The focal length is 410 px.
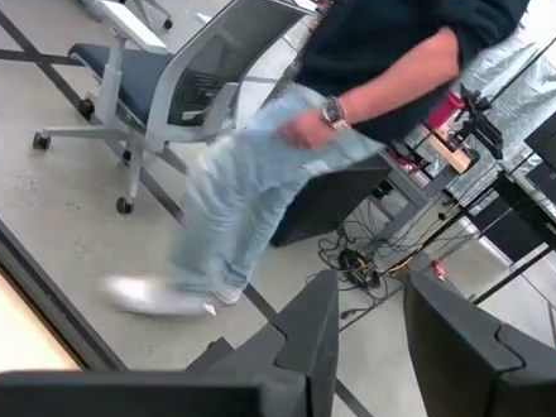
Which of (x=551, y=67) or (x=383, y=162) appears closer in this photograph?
(x=383, y=162)

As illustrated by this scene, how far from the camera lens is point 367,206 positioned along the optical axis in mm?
2552

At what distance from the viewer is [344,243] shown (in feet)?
7.796

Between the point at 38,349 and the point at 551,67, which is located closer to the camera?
the point at 38,349

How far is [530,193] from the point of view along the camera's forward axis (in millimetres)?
1991

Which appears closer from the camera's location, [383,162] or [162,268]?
[162,268]

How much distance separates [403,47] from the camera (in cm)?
92.5

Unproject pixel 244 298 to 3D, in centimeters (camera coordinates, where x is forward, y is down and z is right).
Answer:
(169.4, 36.9, -13.1)

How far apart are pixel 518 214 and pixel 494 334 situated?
2401 millimetres

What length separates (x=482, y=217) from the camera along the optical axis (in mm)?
3398

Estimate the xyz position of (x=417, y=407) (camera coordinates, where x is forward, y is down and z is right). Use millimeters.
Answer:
(1896, 969, 679)

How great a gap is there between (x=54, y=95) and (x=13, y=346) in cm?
186.6

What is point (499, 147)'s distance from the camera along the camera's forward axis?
2.197 metres

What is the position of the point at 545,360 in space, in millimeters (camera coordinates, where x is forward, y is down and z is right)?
(56, 23, 40)

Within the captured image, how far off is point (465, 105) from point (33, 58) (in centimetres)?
225.2

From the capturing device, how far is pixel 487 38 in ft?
2.669

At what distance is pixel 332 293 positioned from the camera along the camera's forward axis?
0.289 feet

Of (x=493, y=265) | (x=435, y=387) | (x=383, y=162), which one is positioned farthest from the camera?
(x=493, y=265)

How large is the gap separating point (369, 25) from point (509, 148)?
1.745 meters

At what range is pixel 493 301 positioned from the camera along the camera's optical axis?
3178 mm

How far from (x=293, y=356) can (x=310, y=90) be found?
1037 mm

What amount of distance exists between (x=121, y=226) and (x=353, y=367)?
115.8cm

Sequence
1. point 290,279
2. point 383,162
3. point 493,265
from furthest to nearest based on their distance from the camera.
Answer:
1. point 493,265
2. point 383,162
3. point 290,279
